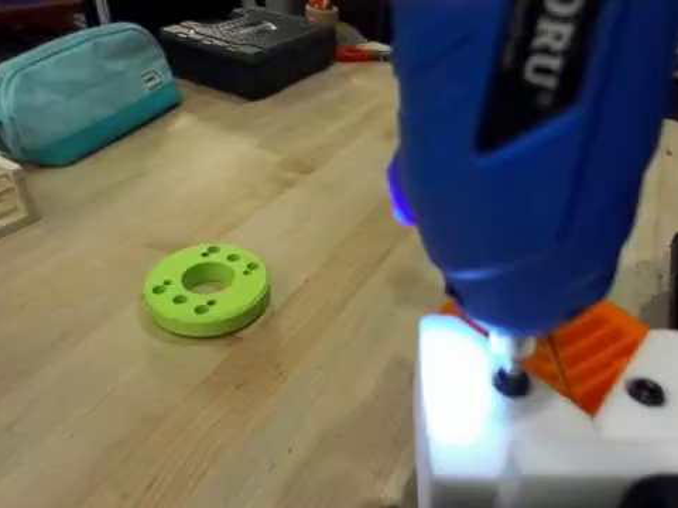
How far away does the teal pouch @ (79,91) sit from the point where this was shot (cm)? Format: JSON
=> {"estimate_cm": 52.7}
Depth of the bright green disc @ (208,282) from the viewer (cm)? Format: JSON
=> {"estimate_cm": 40.5}
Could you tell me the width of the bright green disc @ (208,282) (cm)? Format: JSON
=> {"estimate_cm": 8.7}
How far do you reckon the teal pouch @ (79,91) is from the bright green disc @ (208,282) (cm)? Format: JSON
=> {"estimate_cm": 28.8}
